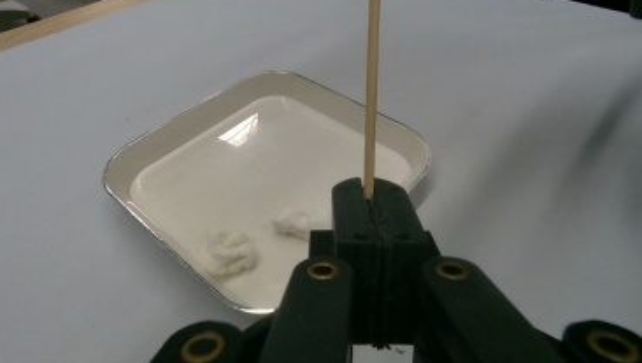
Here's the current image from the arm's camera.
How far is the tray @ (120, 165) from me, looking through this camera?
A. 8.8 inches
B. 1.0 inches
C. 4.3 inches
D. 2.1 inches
A
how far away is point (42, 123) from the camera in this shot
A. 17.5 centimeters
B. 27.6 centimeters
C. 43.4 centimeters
B
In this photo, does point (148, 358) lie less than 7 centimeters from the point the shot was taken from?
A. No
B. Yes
A
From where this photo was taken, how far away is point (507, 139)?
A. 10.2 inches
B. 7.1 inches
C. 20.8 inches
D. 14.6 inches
A
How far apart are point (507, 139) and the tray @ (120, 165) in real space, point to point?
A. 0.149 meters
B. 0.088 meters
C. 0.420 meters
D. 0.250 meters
D
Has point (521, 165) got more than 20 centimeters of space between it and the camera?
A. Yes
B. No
A
